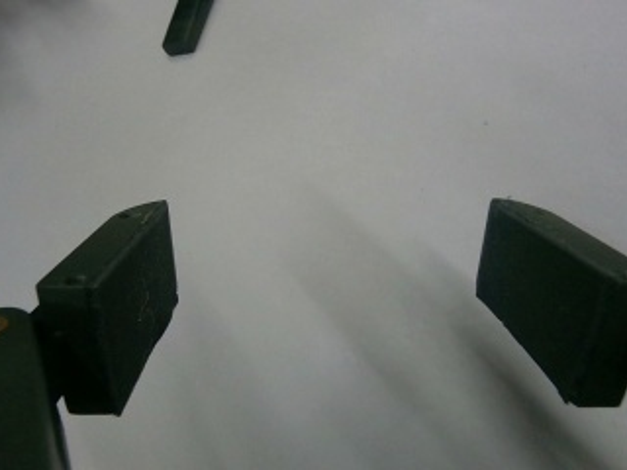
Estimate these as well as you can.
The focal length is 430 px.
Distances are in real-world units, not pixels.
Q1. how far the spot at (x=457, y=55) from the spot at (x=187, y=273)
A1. approximately 5.0 inches

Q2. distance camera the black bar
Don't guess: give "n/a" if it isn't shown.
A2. approximately 8.3 inches

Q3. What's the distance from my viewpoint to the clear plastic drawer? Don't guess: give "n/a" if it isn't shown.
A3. n/a

